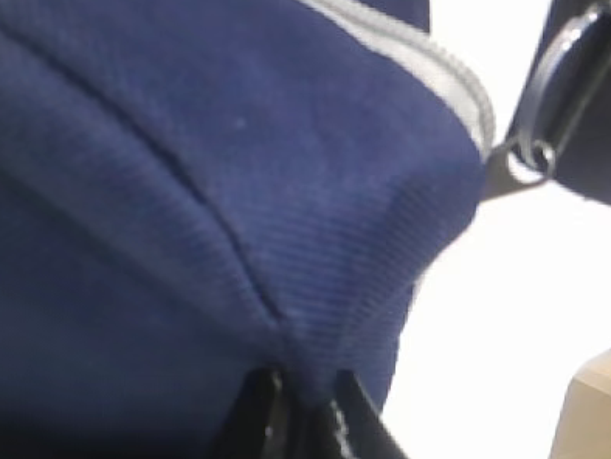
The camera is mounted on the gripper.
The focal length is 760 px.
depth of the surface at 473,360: 30.3 cm
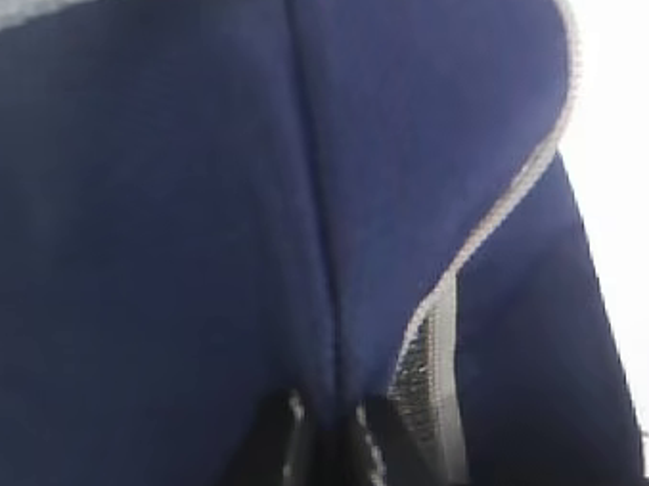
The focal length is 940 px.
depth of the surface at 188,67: 11.3 cm
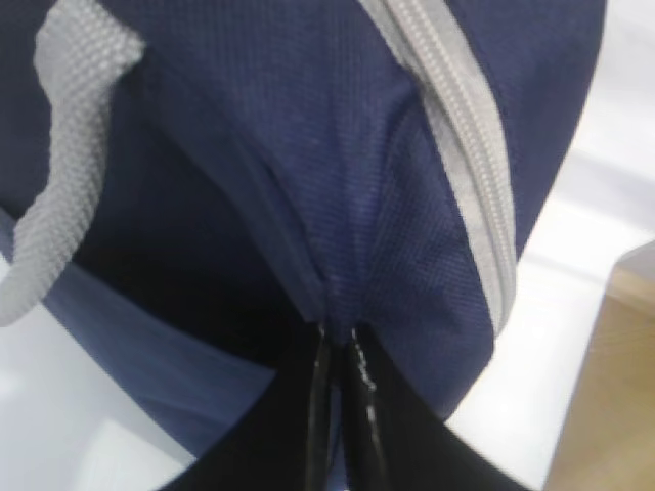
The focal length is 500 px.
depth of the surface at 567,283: 26.7 cm
